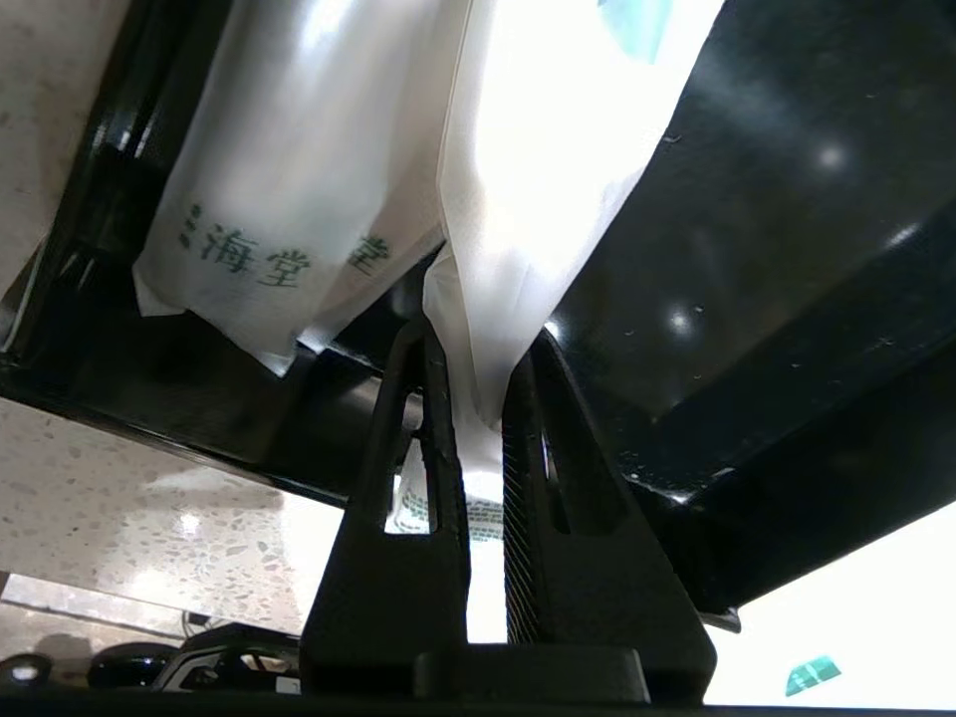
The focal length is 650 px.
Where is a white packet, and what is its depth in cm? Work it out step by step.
Position in the image: (296, 155)
Opposite edges: (192, 124), (384, 197)
Size in pixels = sqrt((384 - 192)**2 + (197 - 124)**2) = 205 px
Real size ~ 3.7 cm
Depth = focal length * real size / size in pixels = 650 * 3.7 / 205 = 11.7 cm
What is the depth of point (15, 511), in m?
0.186
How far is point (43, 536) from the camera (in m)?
0.194
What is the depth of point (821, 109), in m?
0.137
